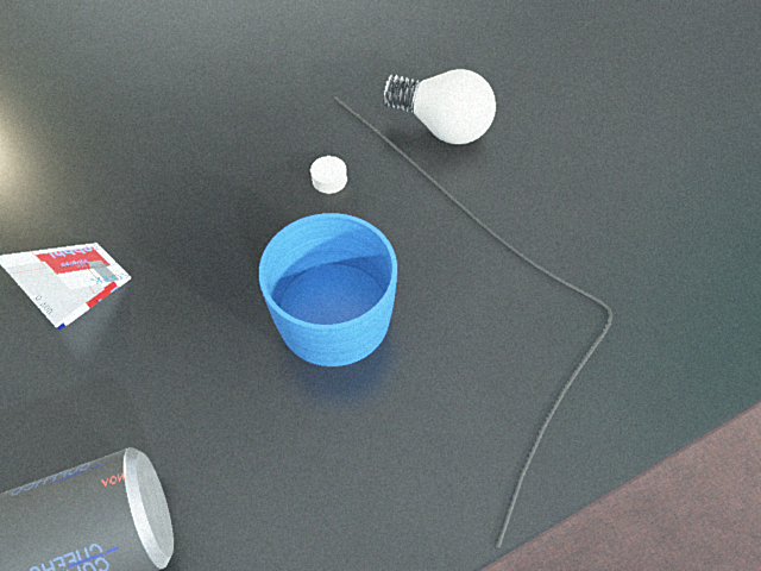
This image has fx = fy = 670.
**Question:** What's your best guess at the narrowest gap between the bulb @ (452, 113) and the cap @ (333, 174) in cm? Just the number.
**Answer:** 6.0

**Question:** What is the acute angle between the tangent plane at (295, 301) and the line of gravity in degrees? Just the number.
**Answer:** 90

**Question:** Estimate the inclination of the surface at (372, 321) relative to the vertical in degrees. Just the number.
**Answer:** 1

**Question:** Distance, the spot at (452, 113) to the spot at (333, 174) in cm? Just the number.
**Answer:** 10.1

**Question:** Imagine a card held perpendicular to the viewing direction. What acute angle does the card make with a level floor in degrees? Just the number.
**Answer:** 32

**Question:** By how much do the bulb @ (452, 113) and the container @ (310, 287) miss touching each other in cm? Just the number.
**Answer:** 12.6

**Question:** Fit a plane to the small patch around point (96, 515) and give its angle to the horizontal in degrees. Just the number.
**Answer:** 11

